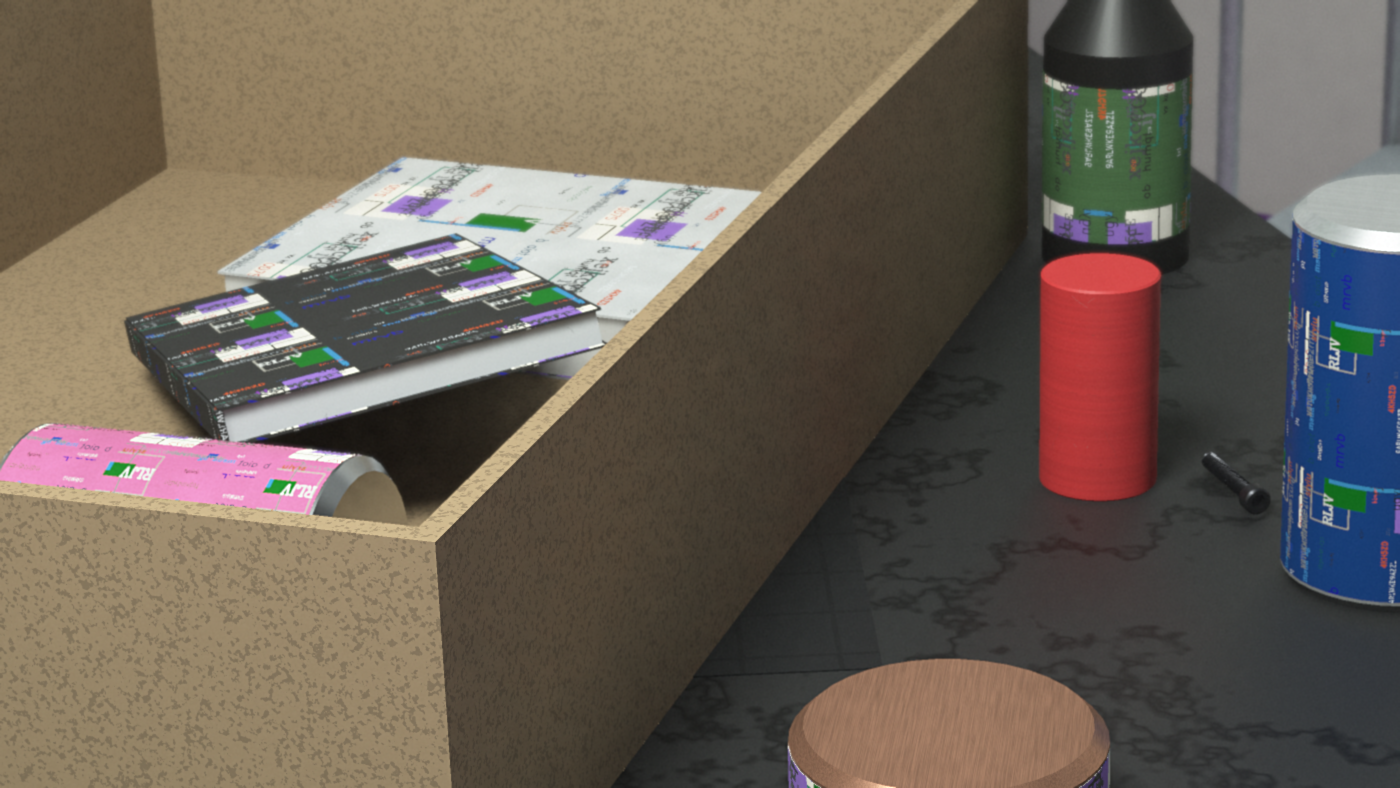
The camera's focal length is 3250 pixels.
deeper object, point column 333, row 270 vs point column 723, row 592:
point column 333, row 270
measured depth of the book at column 358, row 337:
108 centimeters
more remote of the cylinder at column 1099, row 376 and point column 743, row 148:
point column 743, row 148
the bolt at column 1238, row 484 depth estimate:
107 centimeters
foreground pick, point column 501, row 380 vs point column 235, row 152:
point column 501, row 380
depth to point column 167, row 343:
113 centimeters
